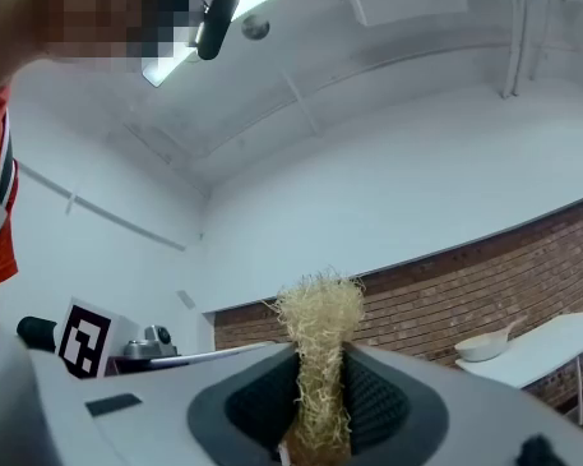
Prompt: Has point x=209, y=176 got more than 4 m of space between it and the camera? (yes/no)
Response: no

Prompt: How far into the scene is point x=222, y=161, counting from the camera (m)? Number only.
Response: 2.41

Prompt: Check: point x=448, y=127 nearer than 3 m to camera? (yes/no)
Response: yes

